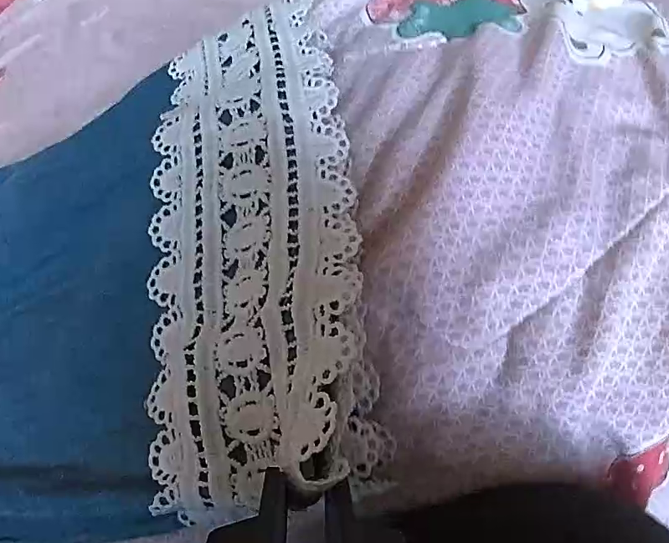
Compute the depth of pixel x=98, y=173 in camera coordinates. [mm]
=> Relative to the camera, pixel x=98, y=173 sits at a depth of 195 millimeters.
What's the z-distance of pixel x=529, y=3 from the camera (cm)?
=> Pixel x=529, y=3 lies at roughly 20.9 centimeters from the camera.
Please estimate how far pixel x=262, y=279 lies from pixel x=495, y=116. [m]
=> Measured point to point, pixel x=262, y=279 and pixel x=495, y=116 are 0.096 meters apart.
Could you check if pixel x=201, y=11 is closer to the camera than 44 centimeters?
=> yes
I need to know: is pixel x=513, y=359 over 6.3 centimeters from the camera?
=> yes
